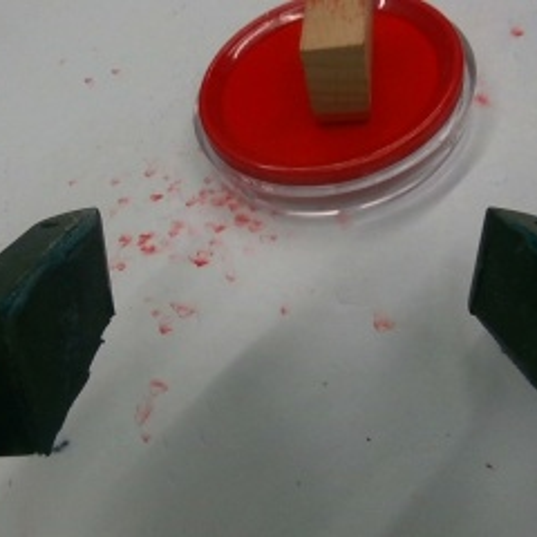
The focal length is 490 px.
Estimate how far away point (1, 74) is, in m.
0.213
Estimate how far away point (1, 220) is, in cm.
16.5
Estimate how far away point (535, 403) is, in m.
0.097
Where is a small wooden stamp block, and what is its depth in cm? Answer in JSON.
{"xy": [338, 57], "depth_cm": 11.2}
